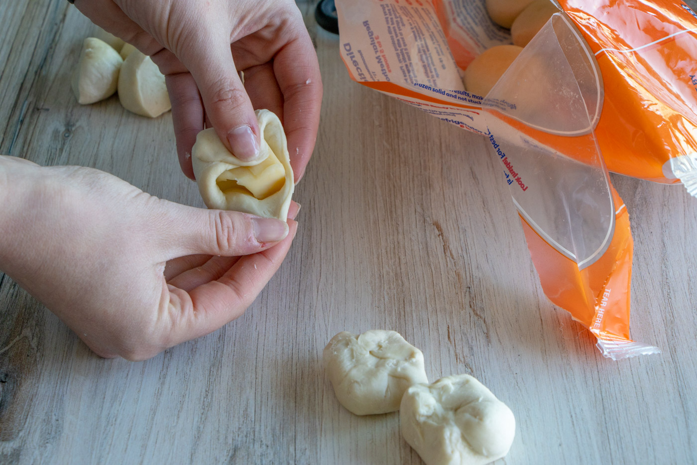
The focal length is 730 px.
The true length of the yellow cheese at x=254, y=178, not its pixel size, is 0.036 m.
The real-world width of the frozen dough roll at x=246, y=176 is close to 0.052 m.
